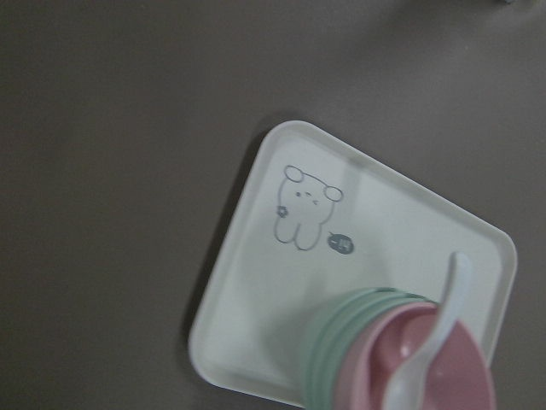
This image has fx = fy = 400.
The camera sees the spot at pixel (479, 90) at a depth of forty-two centimetres.
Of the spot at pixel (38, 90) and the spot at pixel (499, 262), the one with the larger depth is the spot at pixel (499, 262).
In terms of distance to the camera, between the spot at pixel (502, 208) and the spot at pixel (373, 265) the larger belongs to the spot at pixel (502, 208).
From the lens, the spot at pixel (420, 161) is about thirty-nine centimetres away.
